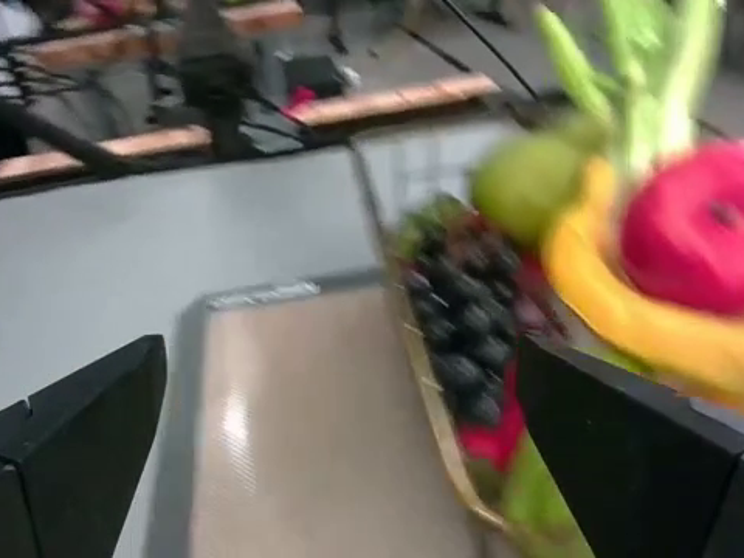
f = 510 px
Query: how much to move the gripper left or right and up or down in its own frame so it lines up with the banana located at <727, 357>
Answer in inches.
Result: right 6.2 inches and down 1.7 inches
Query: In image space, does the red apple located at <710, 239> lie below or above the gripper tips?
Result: above
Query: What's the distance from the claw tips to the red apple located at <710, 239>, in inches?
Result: 7.6 inches
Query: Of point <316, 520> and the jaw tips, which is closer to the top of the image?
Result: the jaw tips
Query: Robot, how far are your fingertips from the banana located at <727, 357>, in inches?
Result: 7.1 inches
